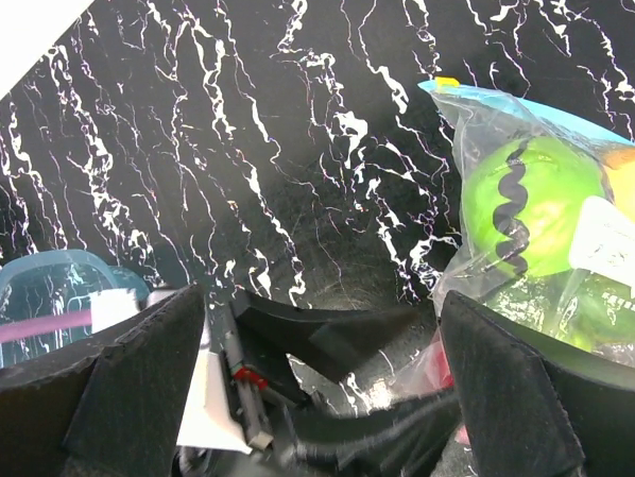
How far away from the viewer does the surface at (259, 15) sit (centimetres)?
~46.1 cm
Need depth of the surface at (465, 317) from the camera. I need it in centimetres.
~12.4 cm
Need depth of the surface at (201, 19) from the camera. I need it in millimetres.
~492 mm
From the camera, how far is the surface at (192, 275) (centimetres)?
~50.1 cm
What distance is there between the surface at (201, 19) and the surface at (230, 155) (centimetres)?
~16.9 cm
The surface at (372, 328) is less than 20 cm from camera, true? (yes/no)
no
